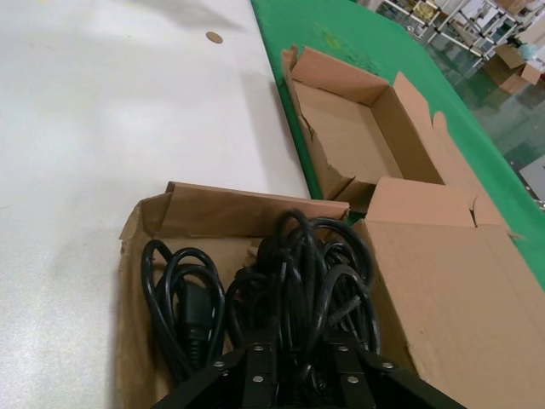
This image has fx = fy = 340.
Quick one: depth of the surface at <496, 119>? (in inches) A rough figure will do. 146 inches
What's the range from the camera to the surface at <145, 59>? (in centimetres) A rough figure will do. 40 centimetres
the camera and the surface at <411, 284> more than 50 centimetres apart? no
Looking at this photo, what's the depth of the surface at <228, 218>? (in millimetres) 278 millimetres
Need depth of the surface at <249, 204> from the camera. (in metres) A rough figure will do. 0.27 metres
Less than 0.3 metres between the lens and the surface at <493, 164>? no
